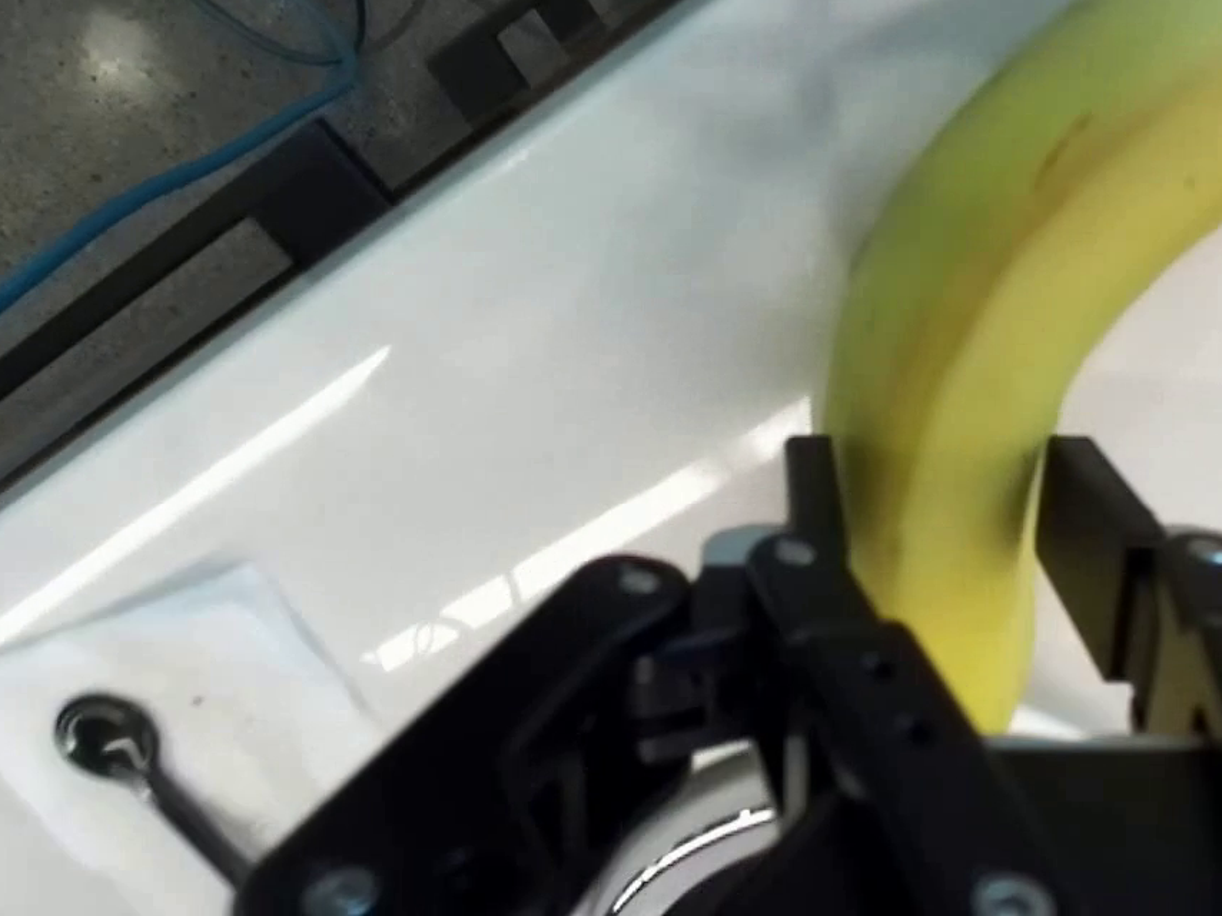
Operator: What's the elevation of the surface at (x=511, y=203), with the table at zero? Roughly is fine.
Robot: 0 centimetres
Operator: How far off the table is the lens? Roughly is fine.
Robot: 17 centimetres
